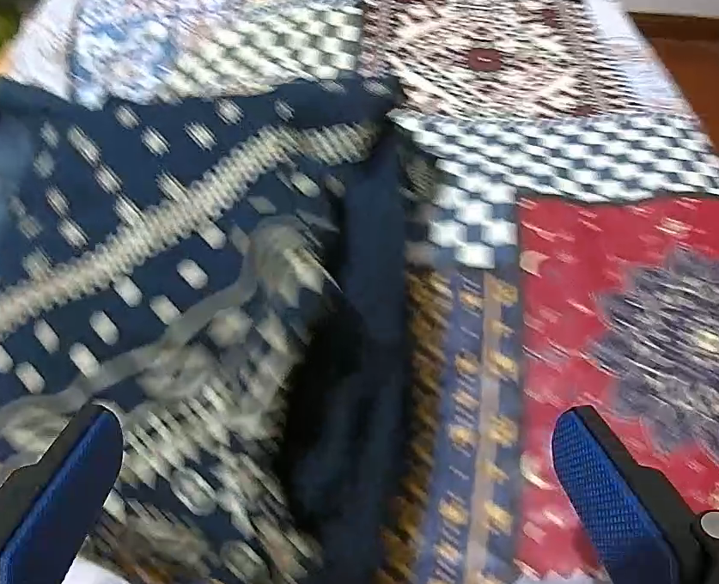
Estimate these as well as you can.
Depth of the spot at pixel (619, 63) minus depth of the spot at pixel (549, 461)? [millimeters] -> 193 mm
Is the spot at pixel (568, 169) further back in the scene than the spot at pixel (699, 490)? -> Yep
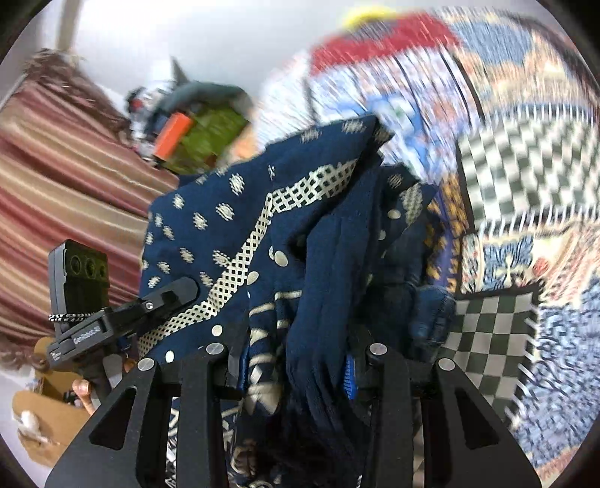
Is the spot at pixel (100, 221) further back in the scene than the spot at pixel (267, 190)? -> Yep
